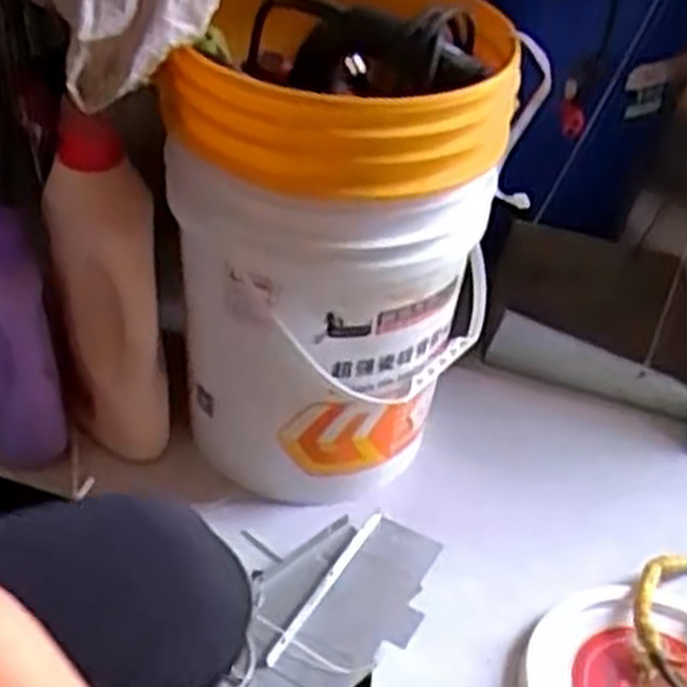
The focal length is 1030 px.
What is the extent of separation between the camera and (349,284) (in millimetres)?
865

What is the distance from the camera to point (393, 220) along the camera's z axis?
32.61 inches

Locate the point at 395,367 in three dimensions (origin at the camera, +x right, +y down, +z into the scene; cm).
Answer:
(4.9, 2.3, 96.7)

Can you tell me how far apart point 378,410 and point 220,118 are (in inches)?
13.43

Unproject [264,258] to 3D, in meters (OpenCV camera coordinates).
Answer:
(-0.067, -0.072, 0.865)

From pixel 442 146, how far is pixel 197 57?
0.665 ft

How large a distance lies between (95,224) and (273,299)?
0.641ft

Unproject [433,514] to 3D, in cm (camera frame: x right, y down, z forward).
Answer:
(10.0, 18.9, 114.5)

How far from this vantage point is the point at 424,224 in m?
0.845

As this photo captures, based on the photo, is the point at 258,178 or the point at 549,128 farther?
the point at 549,128

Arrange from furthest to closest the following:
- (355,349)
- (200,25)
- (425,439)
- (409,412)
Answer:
(425,439), (409,412), (355,349), (200,25)

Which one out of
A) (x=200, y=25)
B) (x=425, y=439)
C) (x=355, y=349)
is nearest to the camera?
(x=200, y=25)

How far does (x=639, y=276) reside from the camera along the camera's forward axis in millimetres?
1337

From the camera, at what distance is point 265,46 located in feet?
2.937

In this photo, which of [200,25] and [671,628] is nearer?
[200,25]

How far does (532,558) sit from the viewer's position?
3.742ft

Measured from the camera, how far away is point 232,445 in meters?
1.056

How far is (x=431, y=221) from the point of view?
84.9 cm

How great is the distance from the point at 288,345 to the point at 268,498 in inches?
8.99

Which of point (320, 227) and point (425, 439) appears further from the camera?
point (425, 439)

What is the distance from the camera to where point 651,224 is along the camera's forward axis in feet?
4.667

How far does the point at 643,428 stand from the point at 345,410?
0.425 m

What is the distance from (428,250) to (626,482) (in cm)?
44.6
